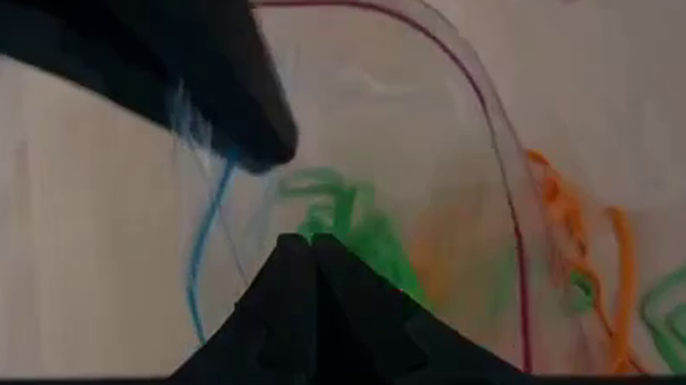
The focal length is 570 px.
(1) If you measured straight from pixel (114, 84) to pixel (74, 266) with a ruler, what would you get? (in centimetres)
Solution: About 26 centimetres.
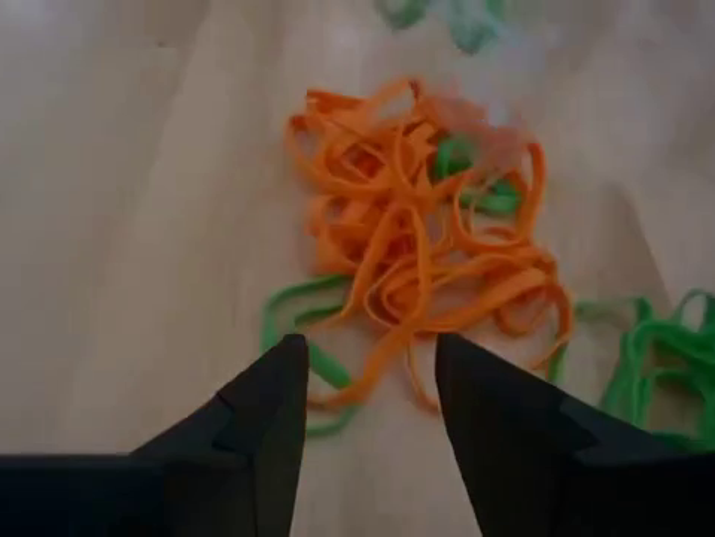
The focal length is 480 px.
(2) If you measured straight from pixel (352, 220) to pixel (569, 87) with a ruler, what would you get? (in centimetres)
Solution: About 18 centimetres.
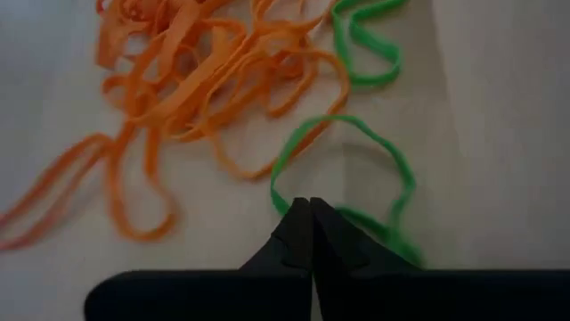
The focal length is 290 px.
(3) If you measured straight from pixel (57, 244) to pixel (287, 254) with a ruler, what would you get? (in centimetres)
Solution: About 13 centimetres.
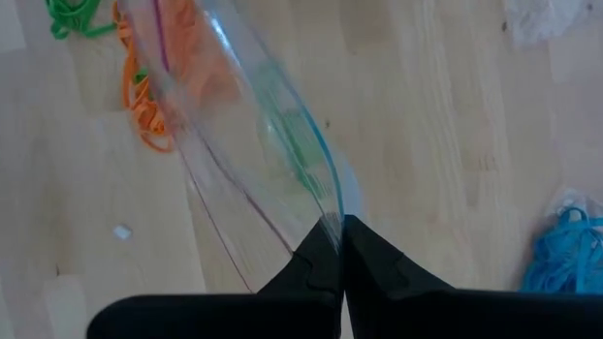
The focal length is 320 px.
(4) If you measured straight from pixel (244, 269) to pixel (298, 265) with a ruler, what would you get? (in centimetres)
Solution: About 26 centimetres.
